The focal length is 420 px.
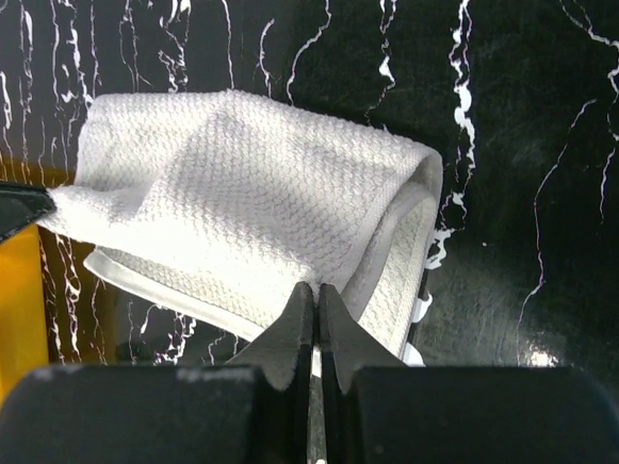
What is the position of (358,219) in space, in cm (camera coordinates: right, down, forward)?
(2.1, -0.5, 17.7)

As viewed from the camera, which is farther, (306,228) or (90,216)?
(90,216)

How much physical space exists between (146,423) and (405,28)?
0.667 feet

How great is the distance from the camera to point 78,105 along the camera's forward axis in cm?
34.5

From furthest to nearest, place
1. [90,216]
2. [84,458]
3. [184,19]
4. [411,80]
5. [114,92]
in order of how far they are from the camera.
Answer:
1. [114,92]
2. [184,19]
3. [90,216]
4. [411,80]
5. [84,458]

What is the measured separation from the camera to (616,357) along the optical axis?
0.543 feet

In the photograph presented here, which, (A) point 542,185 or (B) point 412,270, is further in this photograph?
(B) point 412,270

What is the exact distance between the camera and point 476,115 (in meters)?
0.182

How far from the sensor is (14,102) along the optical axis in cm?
40.1

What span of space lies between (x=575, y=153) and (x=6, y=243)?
44.2 cm

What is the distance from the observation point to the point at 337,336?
0.094m

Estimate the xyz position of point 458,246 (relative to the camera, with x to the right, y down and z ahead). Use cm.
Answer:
(7.0, 0.7, 19.5)

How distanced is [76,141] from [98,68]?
0.067 m

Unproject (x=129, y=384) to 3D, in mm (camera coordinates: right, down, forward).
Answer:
(-14, 12, 33)

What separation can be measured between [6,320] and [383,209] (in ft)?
1.298

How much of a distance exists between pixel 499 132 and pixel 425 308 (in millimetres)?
90

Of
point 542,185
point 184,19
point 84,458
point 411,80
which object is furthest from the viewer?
point 184,19

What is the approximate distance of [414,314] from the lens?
21.2cm

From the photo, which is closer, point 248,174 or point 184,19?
point 248,174

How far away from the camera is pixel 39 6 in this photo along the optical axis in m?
0.353

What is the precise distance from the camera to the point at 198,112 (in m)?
0.232

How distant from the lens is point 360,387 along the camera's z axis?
33 mm
